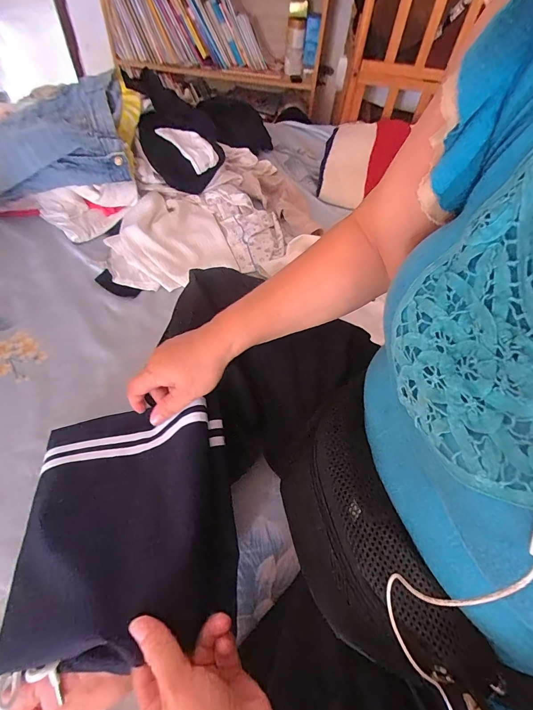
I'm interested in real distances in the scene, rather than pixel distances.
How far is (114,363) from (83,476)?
0.761 feet

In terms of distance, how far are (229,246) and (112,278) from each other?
252 mm

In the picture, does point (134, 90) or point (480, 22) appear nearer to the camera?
point (134, 90)

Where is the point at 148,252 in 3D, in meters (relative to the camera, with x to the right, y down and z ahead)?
(-0.240, -0.209, 0.710)

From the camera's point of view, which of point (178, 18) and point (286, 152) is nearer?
point (286, 152)

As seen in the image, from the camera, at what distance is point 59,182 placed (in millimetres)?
725

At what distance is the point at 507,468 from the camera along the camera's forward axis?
15.6cm

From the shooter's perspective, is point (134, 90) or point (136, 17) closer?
point (134, 90)

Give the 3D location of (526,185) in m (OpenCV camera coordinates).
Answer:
(0.131, -0.086, 0.177)

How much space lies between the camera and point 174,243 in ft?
2.433

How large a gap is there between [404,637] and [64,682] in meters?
0.310

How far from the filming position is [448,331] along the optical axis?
0.201m

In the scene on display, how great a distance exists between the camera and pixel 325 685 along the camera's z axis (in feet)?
0.926

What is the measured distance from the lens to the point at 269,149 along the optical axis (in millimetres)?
1050

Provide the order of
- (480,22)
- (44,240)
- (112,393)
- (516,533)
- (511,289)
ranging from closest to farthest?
1. (516,533)
2. (511,289)
3. (112,393)
4. (44,240)
5. (480,22)

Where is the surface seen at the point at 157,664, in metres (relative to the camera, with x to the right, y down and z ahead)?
(-0.074, 0.210, 0.237)

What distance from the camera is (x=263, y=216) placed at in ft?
2.663

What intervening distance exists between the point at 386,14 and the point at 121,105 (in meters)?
0.778

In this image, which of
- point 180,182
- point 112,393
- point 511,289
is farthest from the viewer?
point 180,182

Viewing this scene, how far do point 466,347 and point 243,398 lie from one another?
0.274 meters

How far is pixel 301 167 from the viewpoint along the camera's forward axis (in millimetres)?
1016

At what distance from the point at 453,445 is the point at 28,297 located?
0.738m

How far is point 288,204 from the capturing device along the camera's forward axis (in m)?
0.849
